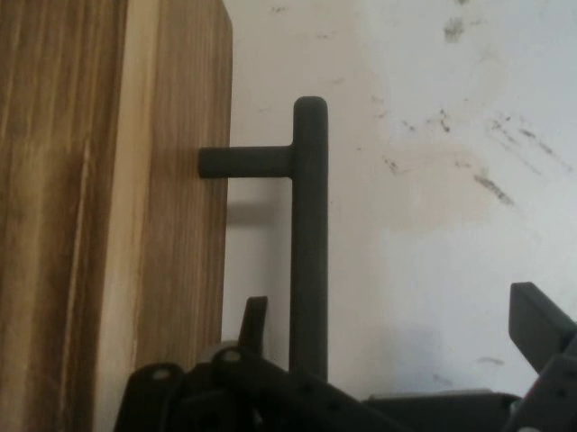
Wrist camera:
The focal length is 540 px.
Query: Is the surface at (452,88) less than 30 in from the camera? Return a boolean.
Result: true
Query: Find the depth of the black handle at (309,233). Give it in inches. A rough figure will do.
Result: 9
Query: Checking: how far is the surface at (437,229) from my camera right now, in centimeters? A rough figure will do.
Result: 28
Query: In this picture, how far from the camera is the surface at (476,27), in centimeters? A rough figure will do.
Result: 30
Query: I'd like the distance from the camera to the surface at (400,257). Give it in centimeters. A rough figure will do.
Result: 28
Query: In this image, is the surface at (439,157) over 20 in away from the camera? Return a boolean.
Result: false
